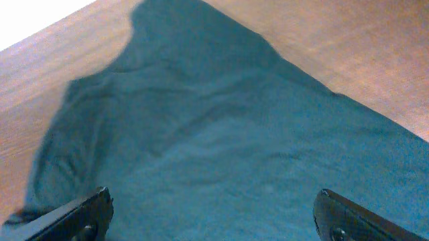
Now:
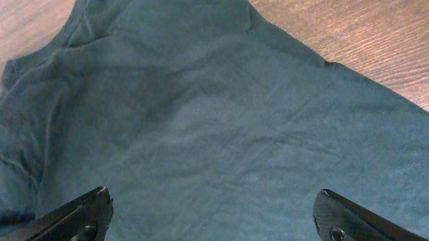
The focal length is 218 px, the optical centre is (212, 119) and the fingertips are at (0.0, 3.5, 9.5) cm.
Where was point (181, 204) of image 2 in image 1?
[204, 209]
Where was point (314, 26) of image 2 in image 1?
[323, 64]
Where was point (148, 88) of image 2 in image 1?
[182, 107]
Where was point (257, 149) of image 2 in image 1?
[272, 163]
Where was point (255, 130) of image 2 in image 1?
[272, 147]
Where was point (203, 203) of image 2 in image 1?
[223, 209]
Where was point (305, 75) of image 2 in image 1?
[316, 103]
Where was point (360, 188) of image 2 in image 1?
[366, 203]
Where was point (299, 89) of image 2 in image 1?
[310, 114]
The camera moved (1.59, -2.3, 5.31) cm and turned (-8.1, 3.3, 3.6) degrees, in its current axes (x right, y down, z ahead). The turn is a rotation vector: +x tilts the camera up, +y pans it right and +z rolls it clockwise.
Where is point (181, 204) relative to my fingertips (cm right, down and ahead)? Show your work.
In image 1: (204, 209)
Lens distortion: small
Corrected for the turn = (204, 209) rotated by (8.1, -3.3, -3.6) degrees = (197, 176)
Shift in y = 176 - 204 = -28 px
Pixels from centre = 176 - 119 = 57 px
Depth = (focal length * move down - pixels from centre * move ahead) / shift = (218 * (-2.3) - 57 * 5.31) / (-28) = (-501.4 - 302.67) / (-28) = -804.07 / (-28) = 28.7 cm
Right of the camera = (x - centre x) * depth / focal length = (181 - 212) * 28.7 / 218 = -4.1 cm
Down from the camera = (y - centre y) * depth / focal length = (204 - 119) * 28.7 / 218 = 11.2 cm
From the fingertips = (right, down, depth) - fingertips = (-4.1, 11.2, 28.7) - (0.0, 3.5, 9.5) = (-4.1, 7.7, 19.2) cm
Would the fingertips close on that exact spot? no
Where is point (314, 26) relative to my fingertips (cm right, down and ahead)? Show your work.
In image 1: (323, 64)
Lens distortion: small
Corrected for the turn = (323, 64) rotated by (8.1, -3.3, -3.6) degrees = (308, 25)
Shift in x = 308 - 314 = -6 px, too small to triangulate
Depth by eye ~ 25.7 cm
Right of the camera ~ 12.1 cm
Down from the camera ~ -11.1 cm
From the fingertips = (right, down, depth) - fingertips = (12.1, -11.1, 25.7) - (0.0, 3.5, 9.5) = (12.1, -14.6, 16.2) cm
Would the fingertips close on that exact spot? no
